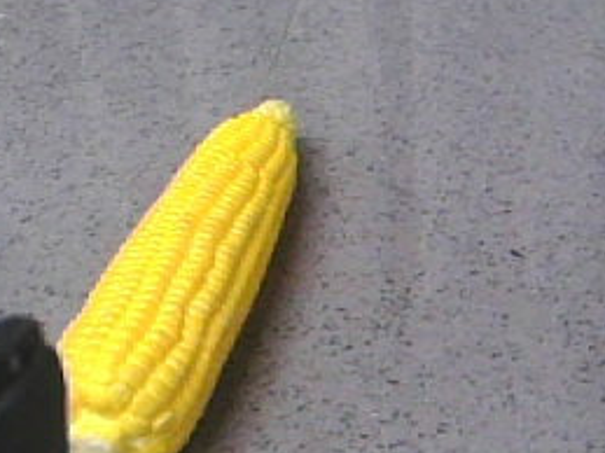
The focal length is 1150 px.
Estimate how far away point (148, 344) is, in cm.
34.7
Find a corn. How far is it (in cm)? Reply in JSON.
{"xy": [143, 349], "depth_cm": 34.5}
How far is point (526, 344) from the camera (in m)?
0.403
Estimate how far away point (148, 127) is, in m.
0.523
